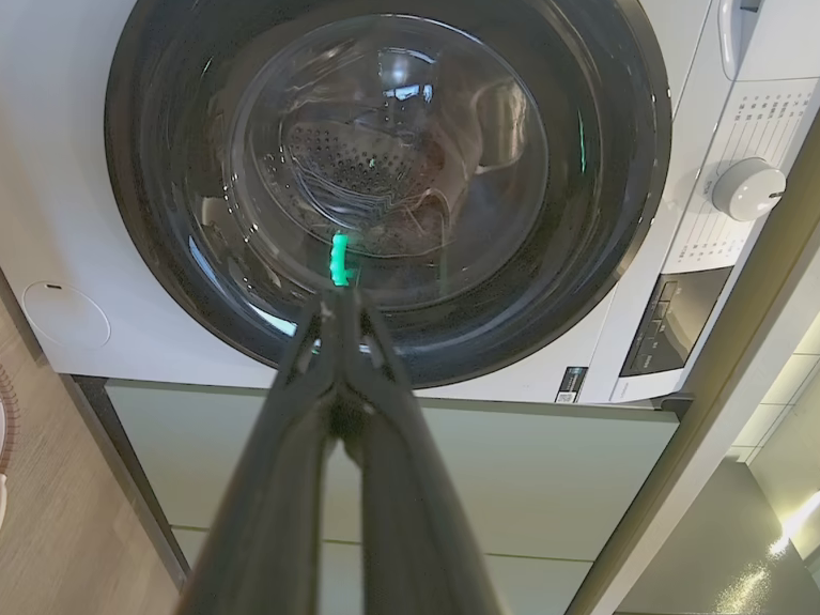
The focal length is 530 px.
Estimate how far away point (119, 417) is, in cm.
77.1
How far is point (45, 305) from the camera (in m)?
0.629
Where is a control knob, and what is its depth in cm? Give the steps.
Position in the image: (747, 187)
Edge pixels: (730, 216), (765, 160)
Size in the image = √((765 - 730)² + (216 - 160)²) = 66 px
Actual size ≈ 5.1 cm
Distance from the camera = focal length × actual size / size in the image = 530 × 5.1 / 66 = 41.0 cm
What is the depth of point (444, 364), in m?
0.555
